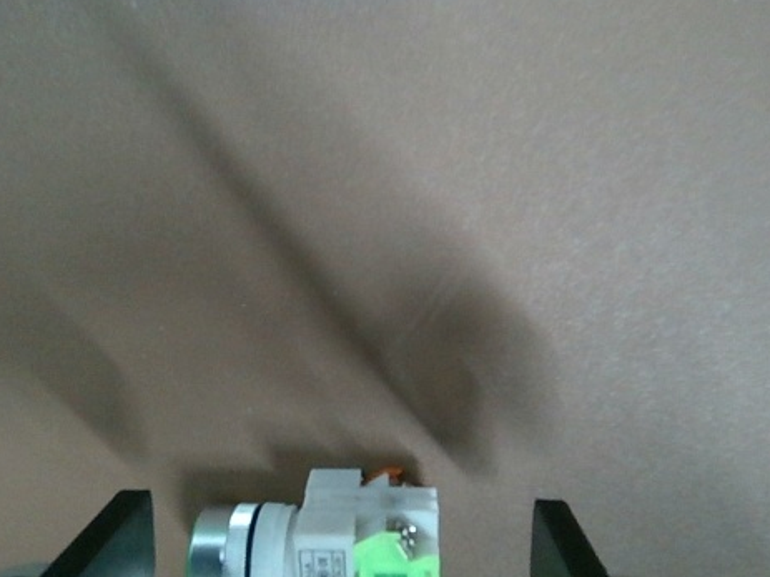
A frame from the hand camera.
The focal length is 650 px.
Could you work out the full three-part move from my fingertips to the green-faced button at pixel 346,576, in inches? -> Roughly 0.1 inches to the right, 0.0 inches down and 0.7 inches back.
